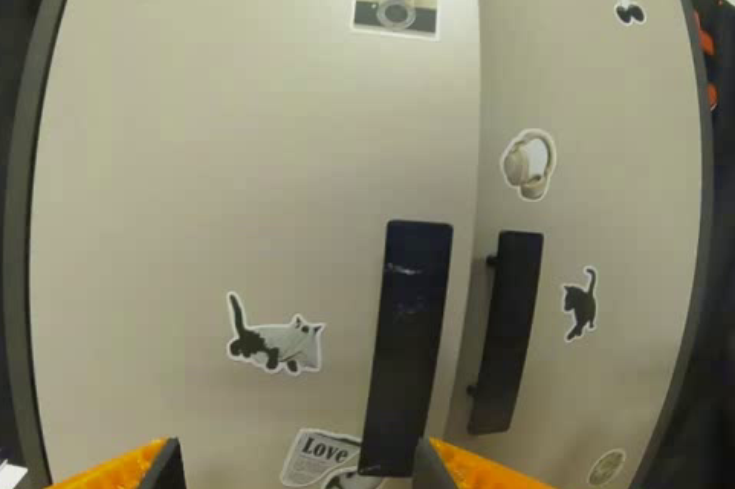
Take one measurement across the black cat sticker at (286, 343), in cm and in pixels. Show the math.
Physical size: about 4.2 cm
Endpoints: (231, 325), (321, 355)
Size in the image = sqrt((321 - 231)^2 + (355 - 325)^2) = 95 px
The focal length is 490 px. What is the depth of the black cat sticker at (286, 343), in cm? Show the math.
Depth = focal length * physical size / size in the image = 490 * 4.2 / 95 = 21.7 cm
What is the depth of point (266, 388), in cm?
21.0
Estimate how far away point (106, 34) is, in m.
0.205
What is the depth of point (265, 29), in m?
0.204
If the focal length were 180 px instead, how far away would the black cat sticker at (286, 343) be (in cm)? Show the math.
Depth = focal length * physical size / size in the image = 180 * 4.2 / 95 = 8.0 cm
